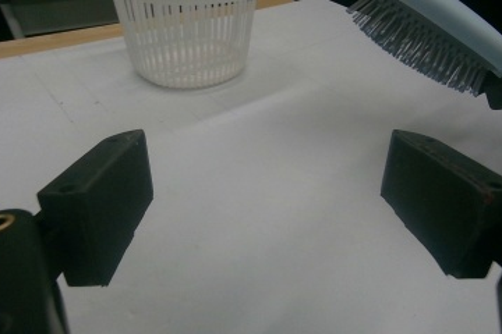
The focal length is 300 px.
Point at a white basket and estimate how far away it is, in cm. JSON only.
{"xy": [187, 35], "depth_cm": 26.7}
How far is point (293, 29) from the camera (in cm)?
46.6
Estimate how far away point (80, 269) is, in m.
0.073
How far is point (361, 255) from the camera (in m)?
0.188
